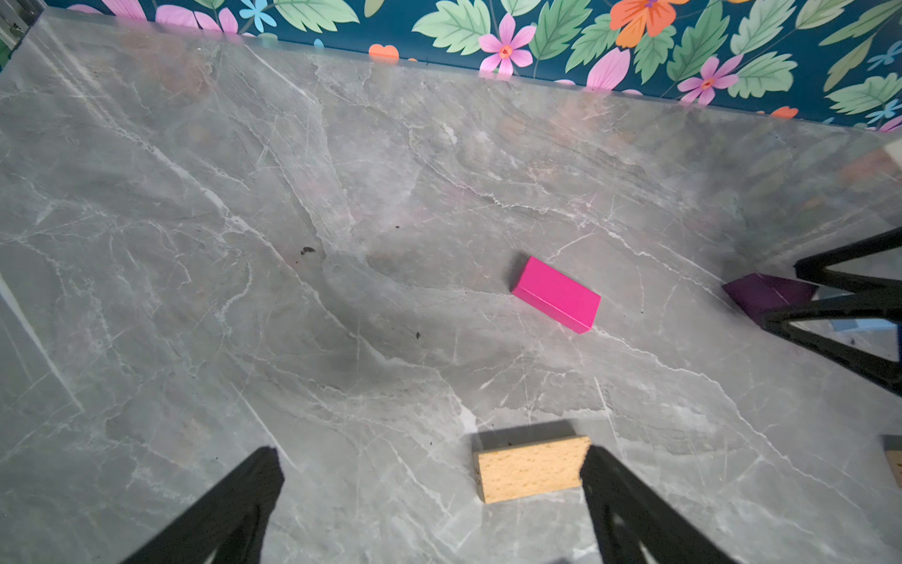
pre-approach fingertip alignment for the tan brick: 6 cm right, then 9 cm down.
